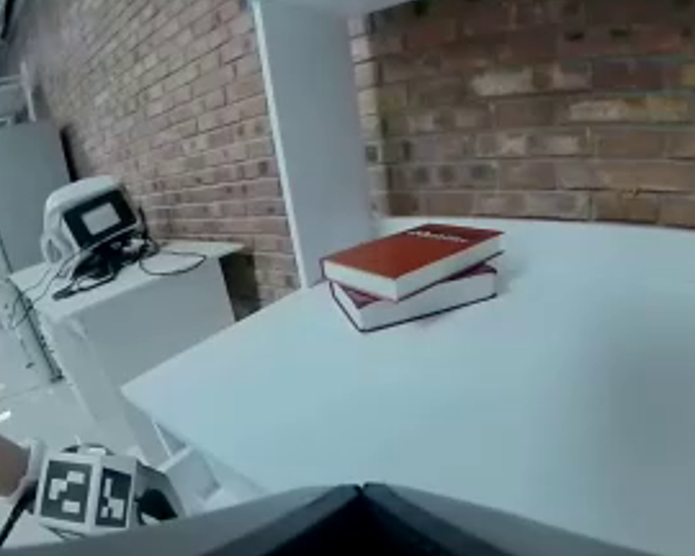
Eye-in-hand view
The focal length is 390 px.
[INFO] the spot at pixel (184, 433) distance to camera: 0.376 metres
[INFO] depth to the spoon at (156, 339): not visible
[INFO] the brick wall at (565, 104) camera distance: 0.589 metres
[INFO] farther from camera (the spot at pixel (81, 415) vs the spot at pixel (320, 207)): the spot at pixel (81, 415)
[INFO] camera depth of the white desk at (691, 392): 0.288 metres
